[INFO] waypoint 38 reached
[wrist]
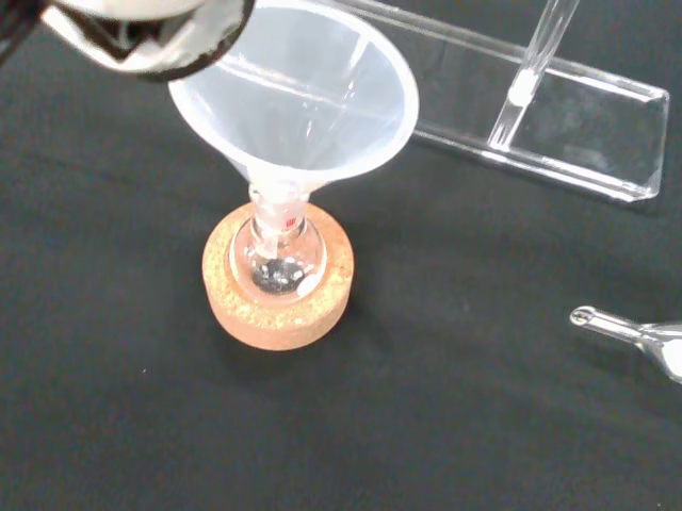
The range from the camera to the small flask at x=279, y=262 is 322mm.
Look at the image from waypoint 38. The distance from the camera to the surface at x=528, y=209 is 409mm.
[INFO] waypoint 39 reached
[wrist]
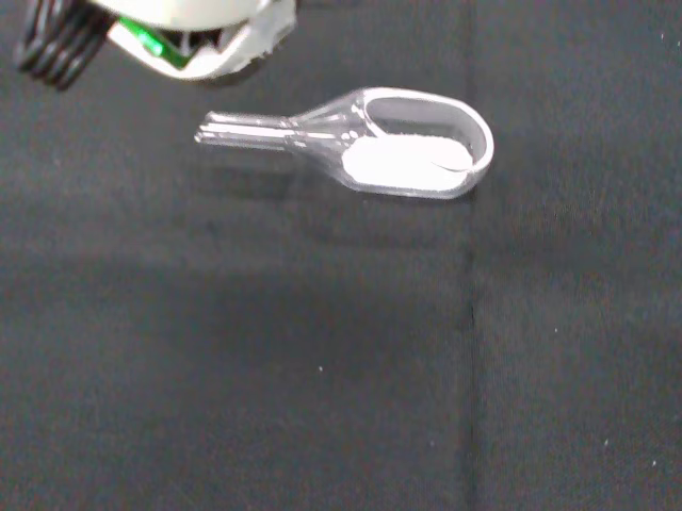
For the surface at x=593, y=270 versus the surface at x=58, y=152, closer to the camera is the surface at x=593, y=270.
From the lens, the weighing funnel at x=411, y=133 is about 236mm away.
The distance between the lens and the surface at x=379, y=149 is 234mm.
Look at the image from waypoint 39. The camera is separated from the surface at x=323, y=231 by 225mm.
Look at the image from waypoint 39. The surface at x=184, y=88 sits 271mm from the camera.
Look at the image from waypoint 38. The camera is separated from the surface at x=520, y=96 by 445mm.
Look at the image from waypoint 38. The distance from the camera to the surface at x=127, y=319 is 350mm.
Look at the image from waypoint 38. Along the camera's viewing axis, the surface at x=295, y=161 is 265mm out.
